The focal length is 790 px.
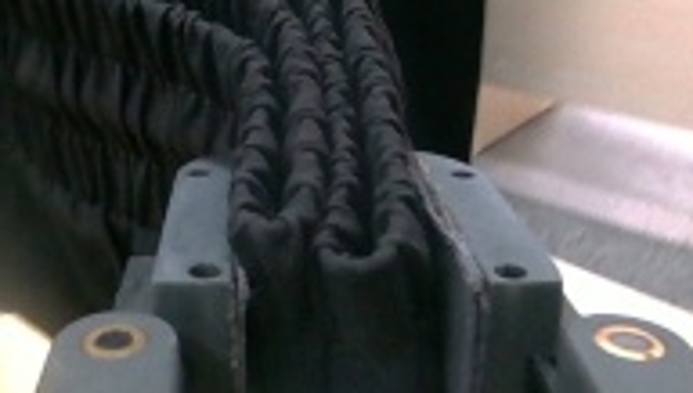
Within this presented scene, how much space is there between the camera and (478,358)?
0.076 m

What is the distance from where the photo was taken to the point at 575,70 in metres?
1.699

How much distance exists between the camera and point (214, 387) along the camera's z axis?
7.8 cm

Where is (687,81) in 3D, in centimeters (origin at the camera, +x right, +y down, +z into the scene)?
(63.3, -21.9, 154.7)

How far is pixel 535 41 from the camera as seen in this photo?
1.736m

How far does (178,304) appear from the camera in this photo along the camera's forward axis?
0.075 metres

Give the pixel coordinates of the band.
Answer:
(124,23)

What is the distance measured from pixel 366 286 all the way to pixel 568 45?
1.698 metres

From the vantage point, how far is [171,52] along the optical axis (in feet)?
0.438

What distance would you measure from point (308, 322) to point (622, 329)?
0.101 feet

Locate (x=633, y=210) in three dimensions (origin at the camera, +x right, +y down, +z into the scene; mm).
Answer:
(618, 30, 1797)

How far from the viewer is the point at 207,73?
128 mm

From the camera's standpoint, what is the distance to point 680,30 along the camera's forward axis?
1516 mm

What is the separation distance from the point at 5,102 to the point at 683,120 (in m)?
1.611
